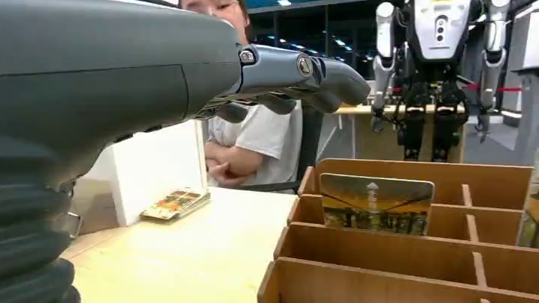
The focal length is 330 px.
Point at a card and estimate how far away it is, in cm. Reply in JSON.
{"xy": [378, 204], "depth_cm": 16.9}
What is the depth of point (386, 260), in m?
0.18
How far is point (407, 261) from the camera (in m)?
0.17
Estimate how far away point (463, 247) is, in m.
0.16
